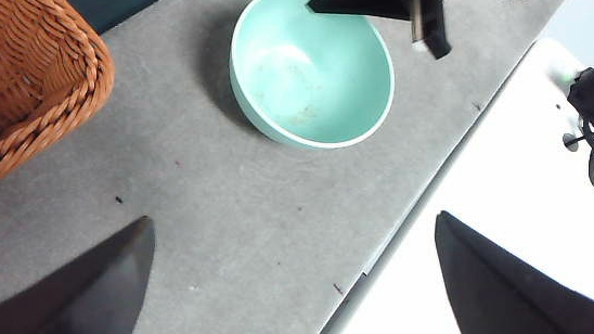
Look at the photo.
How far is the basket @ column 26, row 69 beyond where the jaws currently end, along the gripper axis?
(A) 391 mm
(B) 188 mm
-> (B) 188 mm
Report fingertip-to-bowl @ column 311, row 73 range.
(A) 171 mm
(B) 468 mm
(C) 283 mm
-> (C) 283 mm
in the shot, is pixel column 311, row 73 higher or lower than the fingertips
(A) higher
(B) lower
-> (A) higher
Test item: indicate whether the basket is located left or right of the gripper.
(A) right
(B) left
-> (B) left
